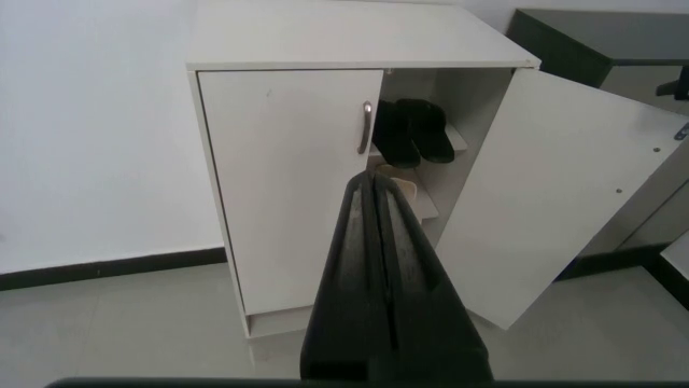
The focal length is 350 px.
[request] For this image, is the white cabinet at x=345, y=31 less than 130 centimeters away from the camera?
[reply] Yes.
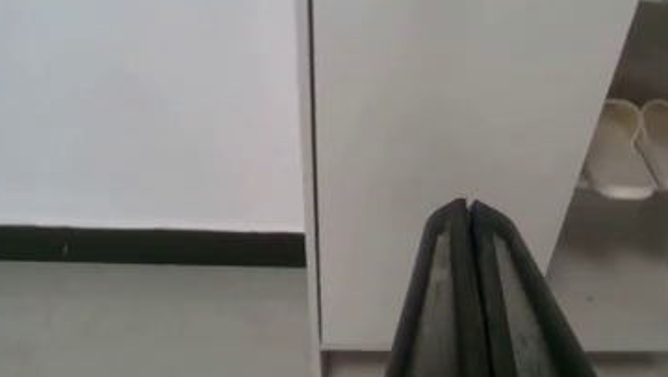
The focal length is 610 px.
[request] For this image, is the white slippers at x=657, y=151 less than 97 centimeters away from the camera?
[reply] Yes.
